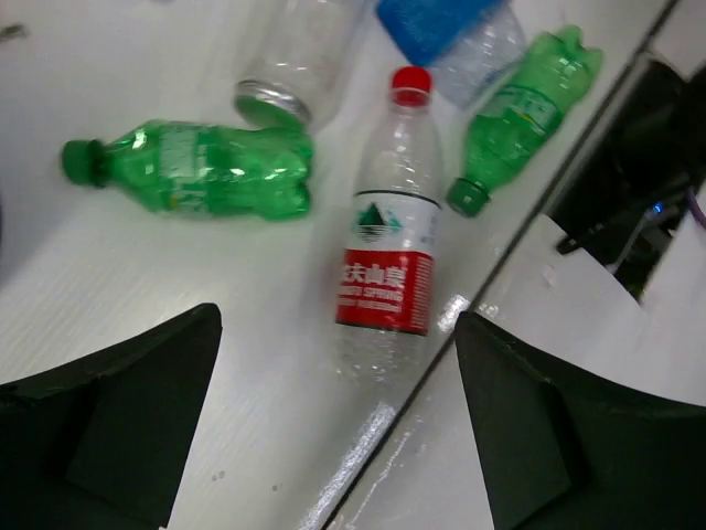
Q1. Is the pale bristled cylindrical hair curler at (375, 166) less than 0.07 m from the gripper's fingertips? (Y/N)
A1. The camera can't see the pale bristled cylindrical hair curler from here.

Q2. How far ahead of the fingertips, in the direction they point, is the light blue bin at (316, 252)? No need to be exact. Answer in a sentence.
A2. I can't find the light blue bin in this picture.

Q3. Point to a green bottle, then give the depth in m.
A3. (192, 168), 0.26 m

